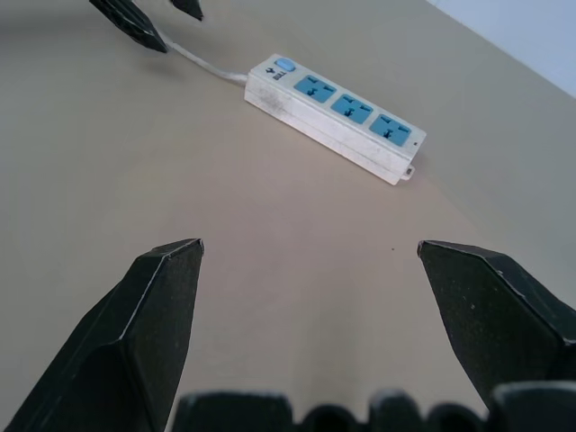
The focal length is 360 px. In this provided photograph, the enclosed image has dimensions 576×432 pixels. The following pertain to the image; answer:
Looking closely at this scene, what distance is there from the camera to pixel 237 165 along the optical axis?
30.8cm

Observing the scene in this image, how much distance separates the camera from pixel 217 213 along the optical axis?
0.890 feet

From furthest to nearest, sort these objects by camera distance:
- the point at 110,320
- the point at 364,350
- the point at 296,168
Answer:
1. the point at 296,168
2. the point at 364,350
3. the point at 110,320

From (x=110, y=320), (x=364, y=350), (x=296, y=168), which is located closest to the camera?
(x=110, y=320)

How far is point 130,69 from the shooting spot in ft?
1.13

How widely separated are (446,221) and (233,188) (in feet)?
0.66

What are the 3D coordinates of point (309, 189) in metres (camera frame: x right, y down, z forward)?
(0.023, -0.023, 0.312)

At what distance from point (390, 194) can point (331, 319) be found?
14.9 centimetres

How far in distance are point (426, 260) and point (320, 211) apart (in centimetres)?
20.1

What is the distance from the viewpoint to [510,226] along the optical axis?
1.144ft

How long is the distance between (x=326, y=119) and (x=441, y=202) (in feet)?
0.46

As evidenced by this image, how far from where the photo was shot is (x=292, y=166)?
32.4 cm

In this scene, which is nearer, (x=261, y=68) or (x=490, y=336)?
(x=490, y=336)

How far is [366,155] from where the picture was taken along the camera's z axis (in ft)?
1.07

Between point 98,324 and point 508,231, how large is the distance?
0.38m

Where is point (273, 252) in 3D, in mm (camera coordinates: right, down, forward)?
(-8, 27, 263)

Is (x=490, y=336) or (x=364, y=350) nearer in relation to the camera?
(x=490, y=336)

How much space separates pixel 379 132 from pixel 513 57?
435 mm

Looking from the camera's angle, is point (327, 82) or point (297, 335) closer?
point (297, 335)

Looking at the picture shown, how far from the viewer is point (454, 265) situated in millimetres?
84

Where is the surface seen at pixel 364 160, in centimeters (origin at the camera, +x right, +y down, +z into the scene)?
(7.6, -5.1, 33.1)

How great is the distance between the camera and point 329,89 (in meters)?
0.35

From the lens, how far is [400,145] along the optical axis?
12.42 inches
